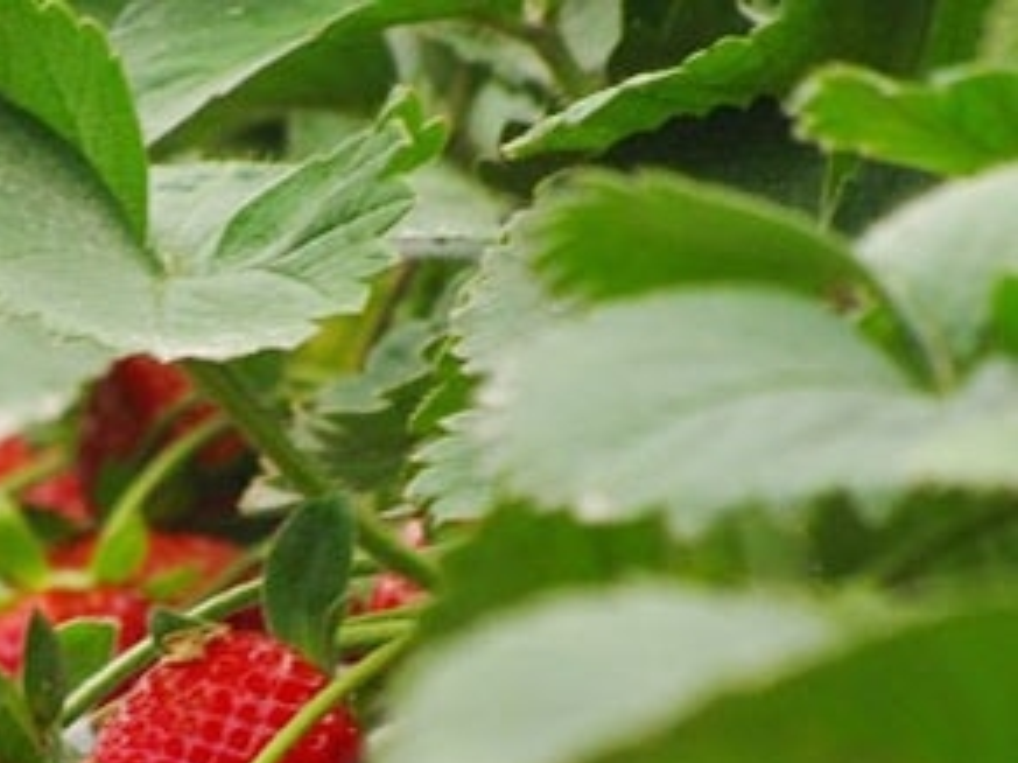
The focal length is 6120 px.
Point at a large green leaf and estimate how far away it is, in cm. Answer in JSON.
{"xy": [194, 246], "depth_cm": 79.0}
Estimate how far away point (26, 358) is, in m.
0.99
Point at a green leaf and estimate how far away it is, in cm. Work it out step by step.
Position in the image: (708, 407)
Edges: (470, 421), (995, 407)
Size in the image = √((995 − 470)² + (421 − 407)²) = 525 px
Actual size ≈ 5.2 cm
Distance from the camera = focal length × actual size / size in the image = 6120 × 5.2 / 525 = 60.6 cm
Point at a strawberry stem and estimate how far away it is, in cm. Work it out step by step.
Position in the image: (302, 467)
Edges: (187, 362), (435, 586)
Size in the image = √((435 − 187)² + (586 − 362)²) = 334 px
Actual size ≈ 4.4 cm
Distance from the camera = focal length × actual size / size in the image = 6120 × 4.4 / 334 = 80.6 cm
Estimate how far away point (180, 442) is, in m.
0.96
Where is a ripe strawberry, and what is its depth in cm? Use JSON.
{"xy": [215, 743], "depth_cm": 78.8}
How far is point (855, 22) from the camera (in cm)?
78.8
